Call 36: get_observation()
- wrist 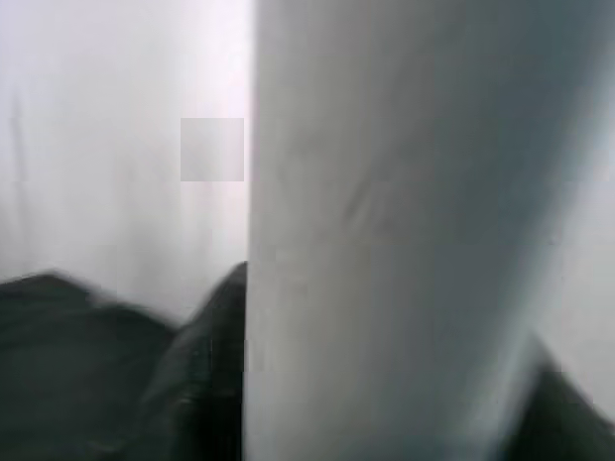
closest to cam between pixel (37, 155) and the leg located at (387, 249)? the leg located at (387, 249)
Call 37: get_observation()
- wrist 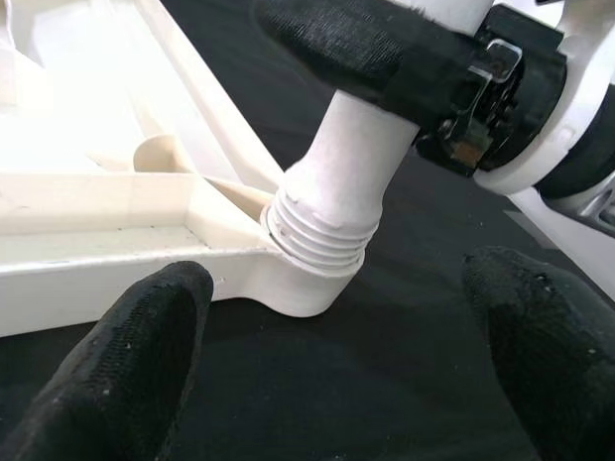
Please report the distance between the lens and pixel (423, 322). about 220 mm
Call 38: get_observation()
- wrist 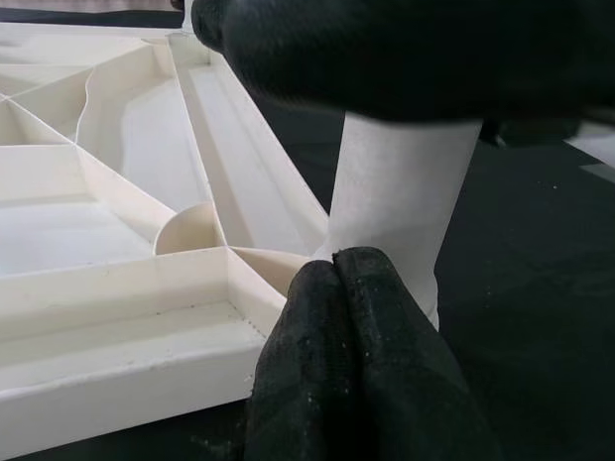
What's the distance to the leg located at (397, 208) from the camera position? about 103 mm
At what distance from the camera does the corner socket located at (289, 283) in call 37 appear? about 181 mm
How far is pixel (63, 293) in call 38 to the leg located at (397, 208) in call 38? about 126 mm
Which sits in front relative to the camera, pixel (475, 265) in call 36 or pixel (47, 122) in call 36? pixel (475, 265) in call 36
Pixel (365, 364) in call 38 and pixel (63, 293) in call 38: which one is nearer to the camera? pixel (365, 364) in call 38
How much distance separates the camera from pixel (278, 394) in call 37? about 163 mm
